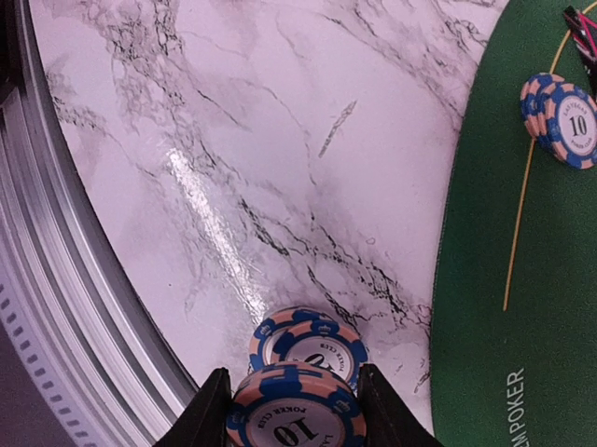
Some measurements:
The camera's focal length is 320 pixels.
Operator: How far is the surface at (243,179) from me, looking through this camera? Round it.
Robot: 5 in.
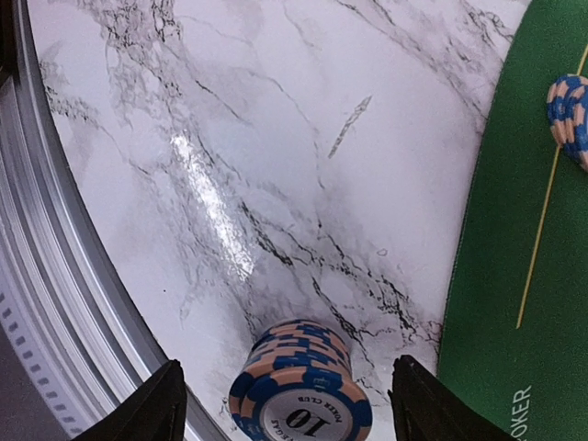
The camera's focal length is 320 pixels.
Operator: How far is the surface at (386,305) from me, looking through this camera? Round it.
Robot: 5 in.
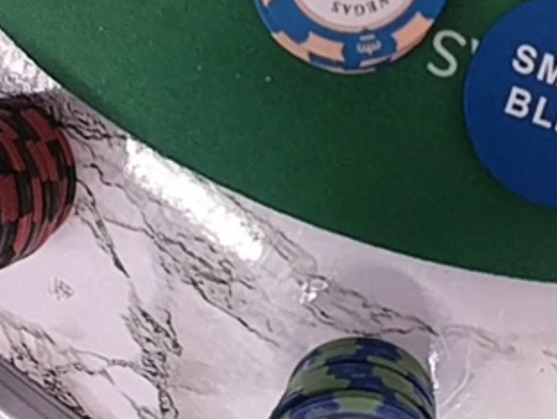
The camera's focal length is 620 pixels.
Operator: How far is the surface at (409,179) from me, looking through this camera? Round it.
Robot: 5 in.
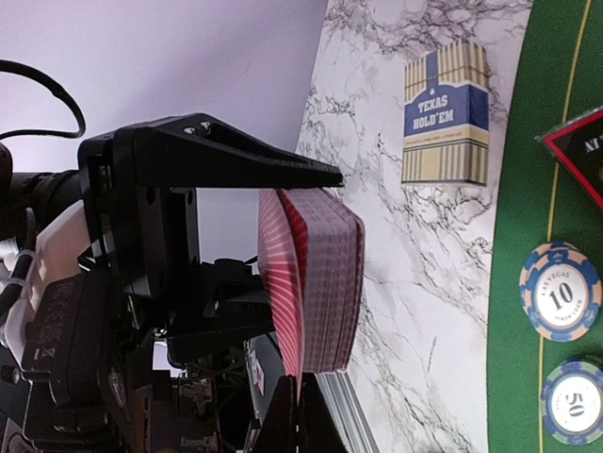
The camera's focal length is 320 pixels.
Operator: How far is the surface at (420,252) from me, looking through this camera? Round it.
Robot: 9 in.
